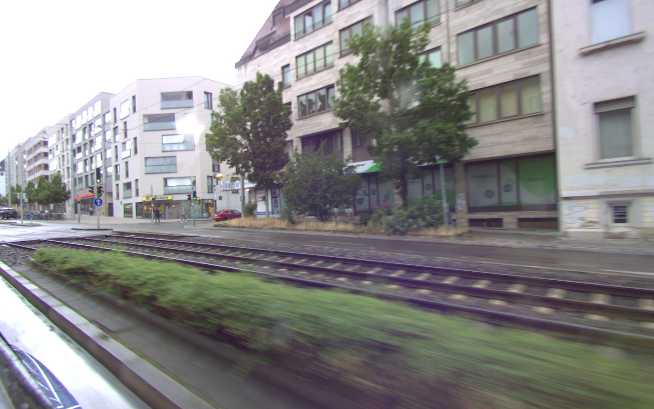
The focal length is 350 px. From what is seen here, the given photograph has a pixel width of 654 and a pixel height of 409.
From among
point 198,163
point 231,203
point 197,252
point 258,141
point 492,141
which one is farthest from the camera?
point 231,203

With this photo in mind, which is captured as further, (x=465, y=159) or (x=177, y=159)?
(x=177, y=159)

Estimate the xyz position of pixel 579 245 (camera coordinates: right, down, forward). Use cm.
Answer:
(866, 137, 1211)

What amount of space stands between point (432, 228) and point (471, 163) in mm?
6152

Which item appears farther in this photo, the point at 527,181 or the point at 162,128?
the point at 162,128

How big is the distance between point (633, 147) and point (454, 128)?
6162 mm

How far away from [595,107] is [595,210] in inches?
150

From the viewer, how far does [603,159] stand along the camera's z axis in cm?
1315

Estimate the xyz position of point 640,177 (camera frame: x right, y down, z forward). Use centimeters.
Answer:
(1095, -94, 1238)

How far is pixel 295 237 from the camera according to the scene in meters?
17.6

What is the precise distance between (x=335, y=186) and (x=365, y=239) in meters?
3.53

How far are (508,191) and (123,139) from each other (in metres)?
51.8

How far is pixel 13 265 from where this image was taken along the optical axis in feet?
29.0

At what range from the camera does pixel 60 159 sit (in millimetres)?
75031

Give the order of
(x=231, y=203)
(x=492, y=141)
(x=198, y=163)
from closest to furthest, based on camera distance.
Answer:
1. (x=492, y=141)
2. (x=198, y=163)
3. (x=231, y=203)

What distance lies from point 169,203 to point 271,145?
4024cm

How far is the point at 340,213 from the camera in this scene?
2597 centimetres

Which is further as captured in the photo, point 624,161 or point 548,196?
point 548,196

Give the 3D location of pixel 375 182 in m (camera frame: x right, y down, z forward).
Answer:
(3.30, -1.49, 24.17)

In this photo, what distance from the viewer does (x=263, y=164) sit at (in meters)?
23.5

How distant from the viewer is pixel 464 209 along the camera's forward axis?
2009 centimetres

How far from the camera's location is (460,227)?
1634 centimetres

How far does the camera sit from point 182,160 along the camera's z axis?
47110 mm
